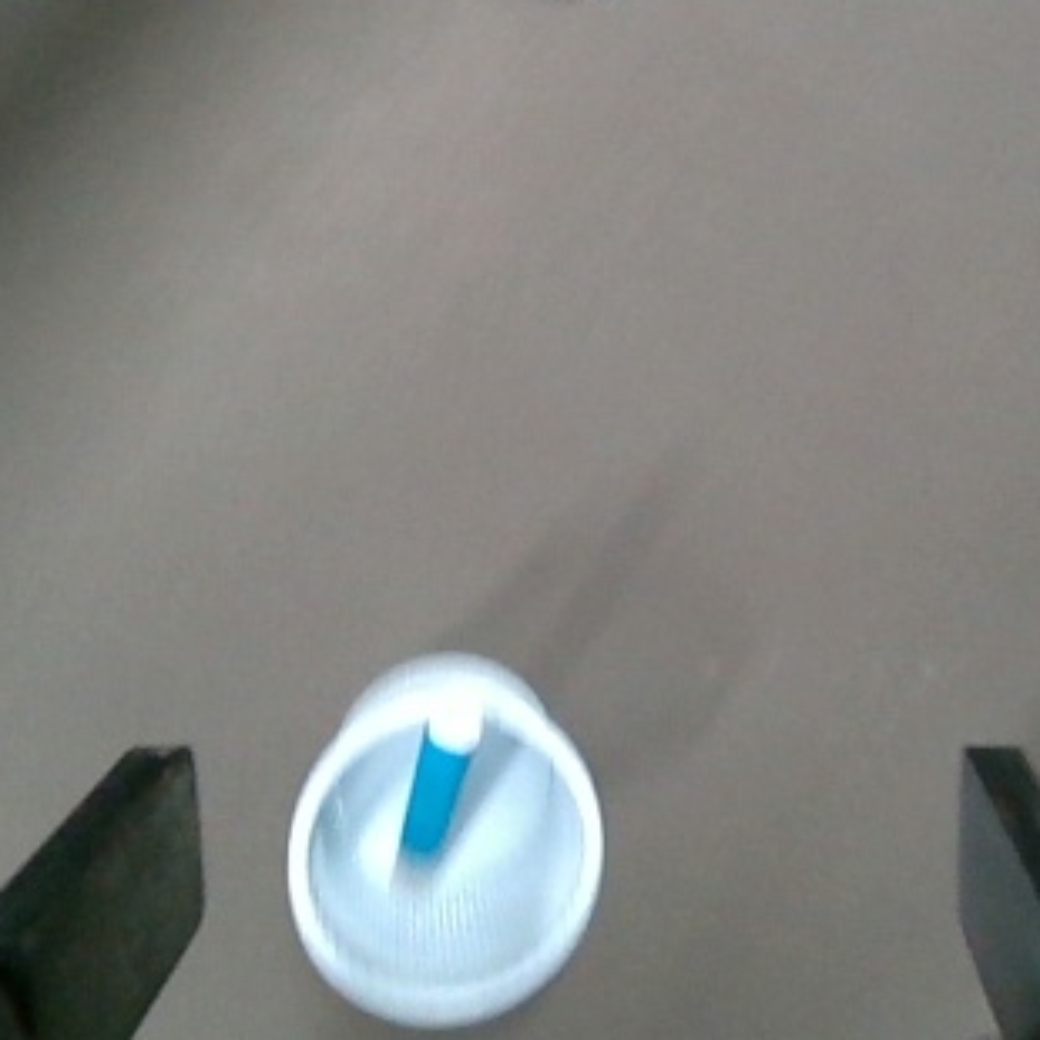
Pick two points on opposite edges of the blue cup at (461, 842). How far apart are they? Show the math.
Real span: about 9.1 cm
Endpoints: (290, 842), (602, 842)
Span in pixels = 602 - 290 = 312 px
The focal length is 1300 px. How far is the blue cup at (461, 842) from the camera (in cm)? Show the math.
Depth = focal length * real span / span in pixels = 1300 * 9.1 / 312 = 37.9 cm
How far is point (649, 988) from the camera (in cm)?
48.0
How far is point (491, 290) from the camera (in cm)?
49.5
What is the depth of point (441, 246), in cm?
49.3
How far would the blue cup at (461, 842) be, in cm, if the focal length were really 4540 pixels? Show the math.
Depth = focal length * real span / span in pixels = 4540 * 9.1 / 312 = 132.4 cm
